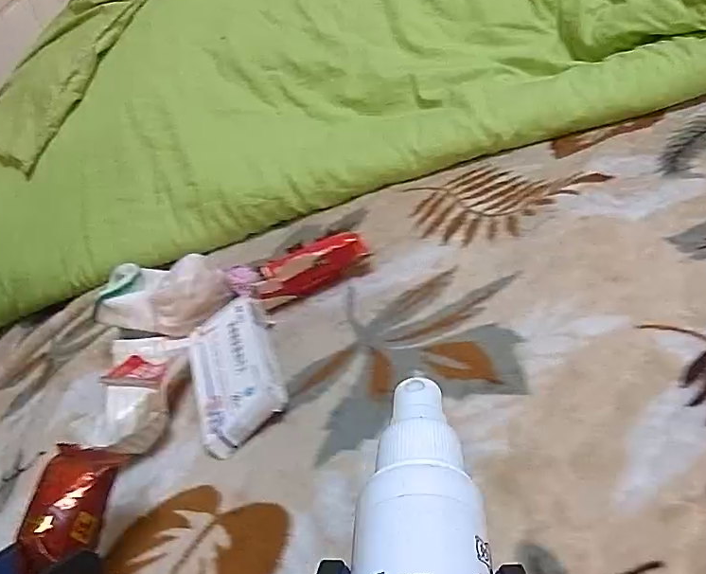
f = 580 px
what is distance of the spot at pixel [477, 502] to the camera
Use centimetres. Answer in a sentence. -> The range from the camera to the spot at pixel [477, 502] is 12.4 centimetres.
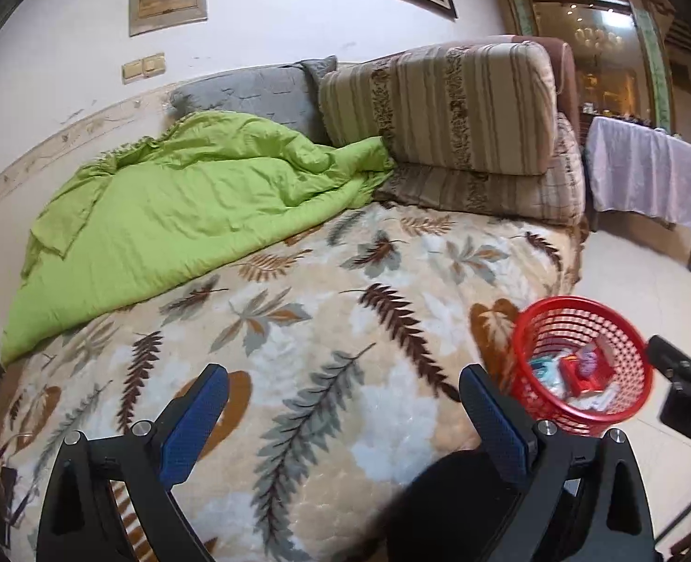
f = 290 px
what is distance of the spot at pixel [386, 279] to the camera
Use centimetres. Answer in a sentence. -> The range from the camera to the spot at pixel [386, 279] is 46.2 centimetres.
